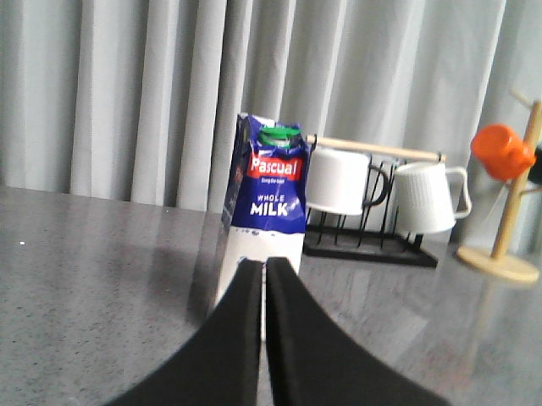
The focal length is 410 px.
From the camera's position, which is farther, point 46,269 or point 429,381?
point 46,269

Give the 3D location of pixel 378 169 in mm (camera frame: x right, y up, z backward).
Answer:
(163, 22, -630)

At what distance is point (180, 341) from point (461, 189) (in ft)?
1.627

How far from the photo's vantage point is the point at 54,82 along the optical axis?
0.738 metres

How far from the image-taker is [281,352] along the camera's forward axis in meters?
0.075

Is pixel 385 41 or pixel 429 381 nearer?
pixel 429 381

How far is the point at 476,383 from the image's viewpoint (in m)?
0.376

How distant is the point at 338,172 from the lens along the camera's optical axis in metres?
0.603

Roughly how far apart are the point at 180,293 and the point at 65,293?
4.43 inches

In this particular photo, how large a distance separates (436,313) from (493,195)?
437 mm

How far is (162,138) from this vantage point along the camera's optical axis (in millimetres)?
753

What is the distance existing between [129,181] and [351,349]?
0.769m

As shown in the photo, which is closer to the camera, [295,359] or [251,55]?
[295,359]

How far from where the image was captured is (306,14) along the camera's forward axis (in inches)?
29.90

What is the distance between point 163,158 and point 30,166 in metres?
0.230

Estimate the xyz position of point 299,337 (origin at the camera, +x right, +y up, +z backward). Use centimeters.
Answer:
(0.5, -2.8, -7.6)

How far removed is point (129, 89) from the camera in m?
0.750

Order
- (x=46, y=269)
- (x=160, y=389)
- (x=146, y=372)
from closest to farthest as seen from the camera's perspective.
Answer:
1. (x=160, y=389)
2. (x=146, y=372)
3. (x=46, y=269)

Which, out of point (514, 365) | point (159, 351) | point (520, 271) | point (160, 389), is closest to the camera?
point (160, 389)

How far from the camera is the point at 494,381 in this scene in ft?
1.260

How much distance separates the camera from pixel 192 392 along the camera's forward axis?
0.061 m

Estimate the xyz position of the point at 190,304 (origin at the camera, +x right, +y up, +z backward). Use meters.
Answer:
(-0.084, -0.125, -0.432)

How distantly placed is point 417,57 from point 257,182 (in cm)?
58.8
